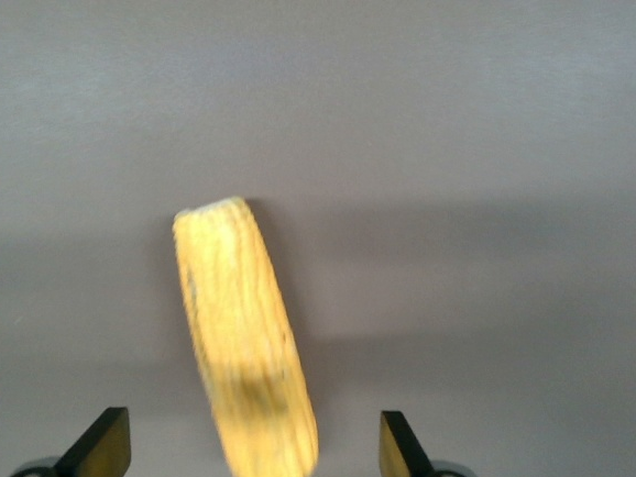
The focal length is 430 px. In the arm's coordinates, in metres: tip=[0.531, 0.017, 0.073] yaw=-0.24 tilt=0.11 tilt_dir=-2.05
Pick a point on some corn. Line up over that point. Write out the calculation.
Corn: pixel (238, 323)
Where the gripper would land: (264, 376)
Gap right in the picture ≈ -0.012 m
Gap up in the picture ≈ 0.027 m
Picture right, in the arm's axes = (cos(yaw), sin(yaw)) = (cos(-0.24), sin(-0.24)) = (0.971, -0.238)
Picture up, in the arm's axes = (-sin(yaw), cos(yaw)) = (0.238, 0.971)
Move = gap right · picture right + gap up · picture up = -0.012 · (0.971, -0.238) + 0.027 · (0.238, 0.971) = (-0.005, 0.029) m
Goal = tip + move = (0.531, 0.017) + (-0.005, 0.029) = (0.526, 0.046) m
Distance to move = √((-0.005)² + 0.029²) = 0.029 m
Already lined up (within 0.02 m)? 0.029 ≥ 0.02, so no
